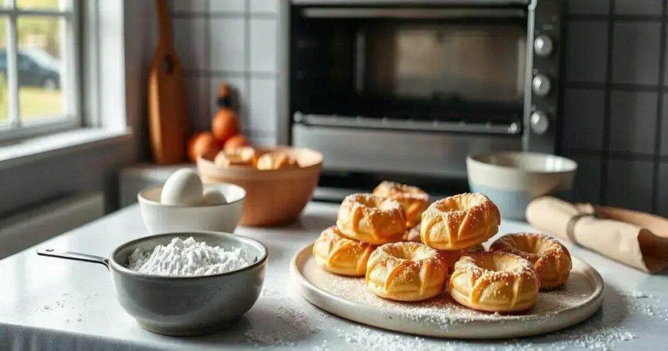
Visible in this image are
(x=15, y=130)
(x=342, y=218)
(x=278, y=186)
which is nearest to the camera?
(x=342, y=218)

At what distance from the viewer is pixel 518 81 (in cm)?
197

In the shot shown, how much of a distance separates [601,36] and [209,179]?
45.9 inches

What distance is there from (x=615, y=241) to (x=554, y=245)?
0.64 feet

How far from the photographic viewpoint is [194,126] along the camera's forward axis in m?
2.43

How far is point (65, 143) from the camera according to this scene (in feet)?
6.34

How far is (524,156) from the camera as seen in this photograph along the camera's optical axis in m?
1.62

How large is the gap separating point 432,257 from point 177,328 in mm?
329

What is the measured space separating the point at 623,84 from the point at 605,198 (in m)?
0.31

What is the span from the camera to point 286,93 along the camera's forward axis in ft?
6.65

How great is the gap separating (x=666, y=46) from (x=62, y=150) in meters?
1.56

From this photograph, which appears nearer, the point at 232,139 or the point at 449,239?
the point at 449,239

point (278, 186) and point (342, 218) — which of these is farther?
point (278, 186)

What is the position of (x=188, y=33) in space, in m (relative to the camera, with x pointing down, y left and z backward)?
(-0.45, 0.46, -2.37)

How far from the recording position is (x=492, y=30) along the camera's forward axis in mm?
1981

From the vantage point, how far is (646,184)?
2.01m

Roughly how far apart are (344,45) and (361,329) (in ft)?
4.22

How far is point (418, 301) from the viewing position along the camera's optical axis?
96 centimetres

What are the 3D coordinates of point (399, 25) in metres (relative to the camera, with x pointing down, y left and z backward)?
(-0.41, -0.18, -2.06)

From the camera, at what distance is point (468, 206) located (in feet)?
3.44

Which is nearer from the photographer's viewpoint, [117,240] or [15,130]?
[117,240]

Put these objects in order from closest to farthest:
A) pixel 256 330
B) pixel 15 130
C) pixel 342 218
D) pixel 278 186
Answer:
1. pixel 256 330
2. pixel 342 218
3. pixel 278 186
4. pixel 15 130

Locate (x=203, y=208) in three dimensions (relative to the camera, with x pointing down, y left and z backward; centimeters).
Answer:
(5, 21, -119)
